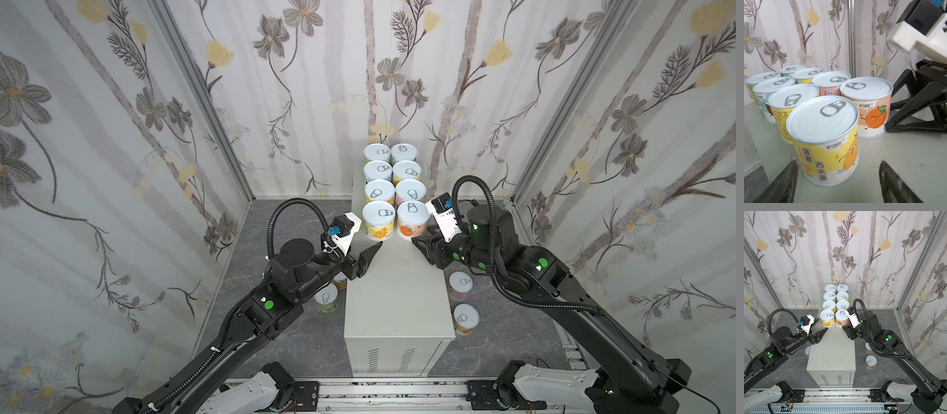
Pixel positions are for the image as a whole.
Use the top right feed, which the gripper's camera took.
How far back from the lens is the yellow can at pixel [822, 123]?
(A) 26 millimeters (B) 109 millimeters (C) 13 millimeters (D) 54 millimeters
B
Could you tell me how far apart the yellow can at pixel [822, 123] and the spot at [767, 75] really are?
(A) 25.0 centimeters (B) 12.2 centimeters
A
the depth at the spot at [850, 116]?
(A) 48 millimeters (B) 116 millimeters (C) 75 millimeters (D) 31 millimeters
B
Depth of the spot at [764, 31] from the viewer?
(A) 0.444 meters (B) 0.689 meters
A
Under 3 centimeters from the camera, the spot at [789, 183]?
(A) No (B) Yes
A
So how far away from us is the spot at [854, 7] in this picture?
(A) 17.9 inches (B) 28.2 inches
B
